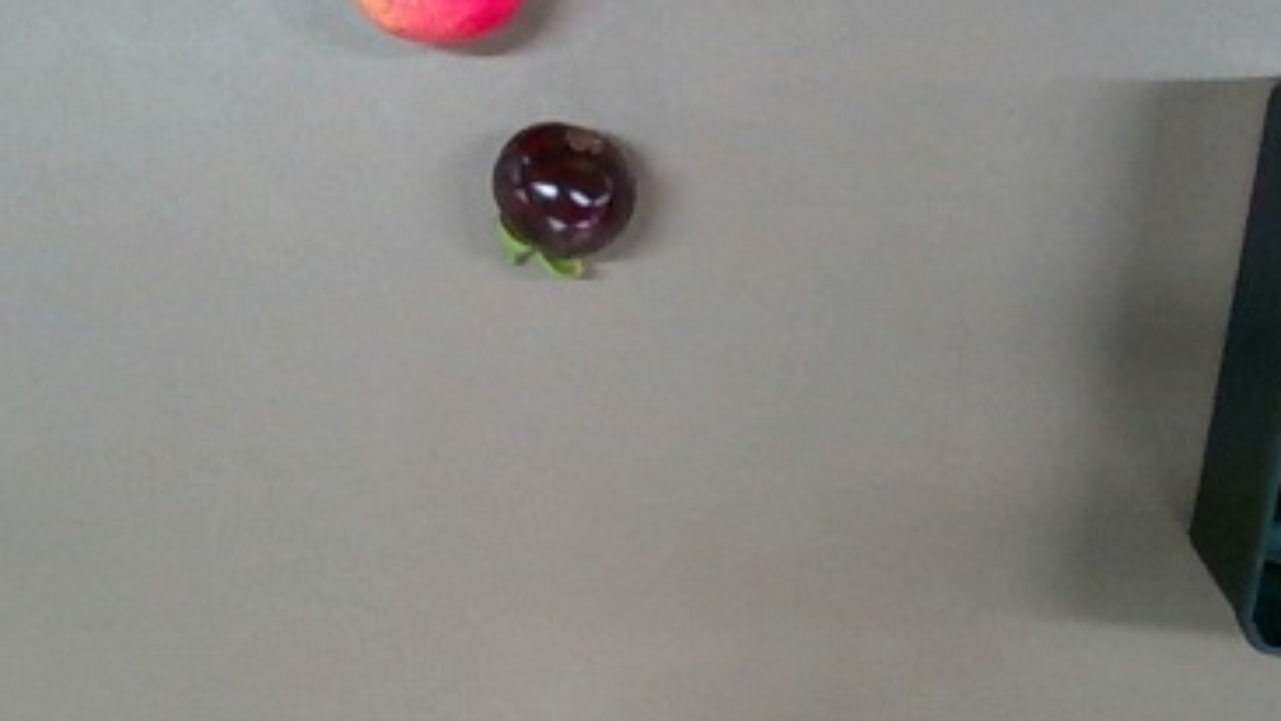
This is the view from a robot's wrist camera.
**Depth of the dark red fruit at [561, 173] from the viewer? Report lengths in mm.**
566 mm

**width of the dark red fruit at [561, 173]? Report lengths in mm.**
59 mm

